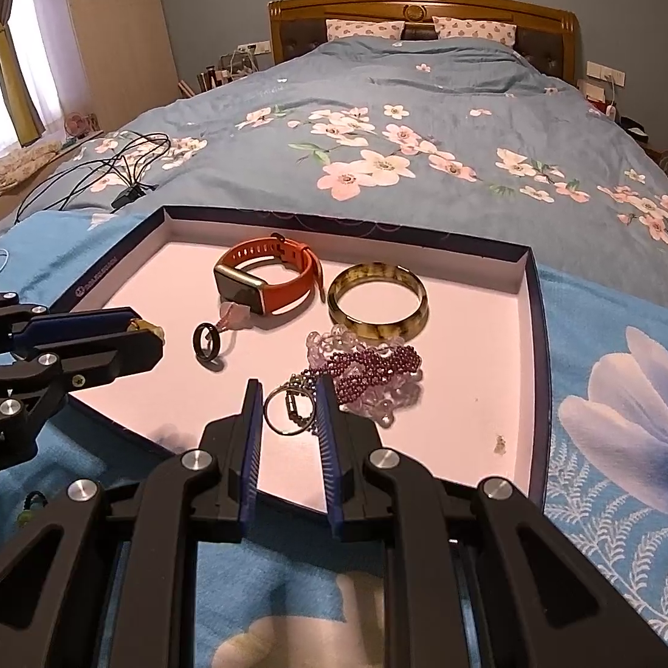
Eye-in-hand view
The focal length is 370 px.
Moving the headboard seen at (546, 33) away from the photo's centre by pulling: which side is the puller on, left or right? Right.
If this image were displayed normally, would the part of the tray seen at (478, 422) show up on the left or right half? Right.
